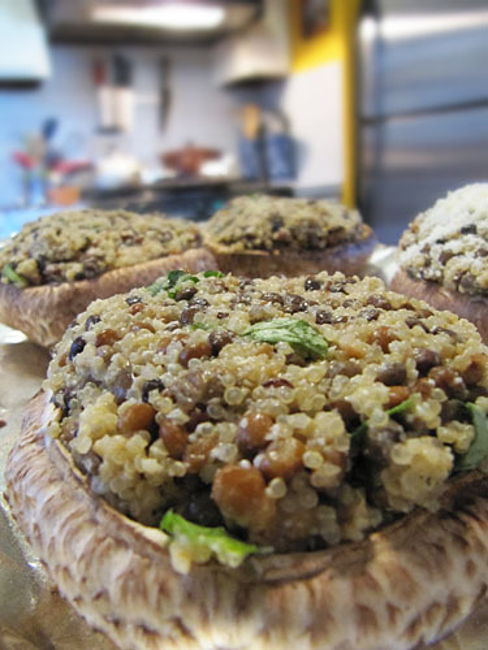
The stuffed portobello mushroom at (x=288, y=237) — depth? Along the camera's viewing axis, the stuffed portobello mushroom at (x=288, y=237) is 42.7 centimeters out.
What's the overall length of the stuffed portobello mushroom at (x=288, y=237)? In the real world, the longest dimension of the stuffed portobello mushroom at (x=288, y=237) is about 7.9 centimeters.
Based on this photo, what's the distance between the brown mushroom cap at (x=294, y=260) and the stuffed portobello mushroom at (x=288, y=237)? The distance of the brown mushroom cap at (x=294, y=260) from the stuffed portobello mushroom at (x=288, y=237) is about 1.2 centimeters.
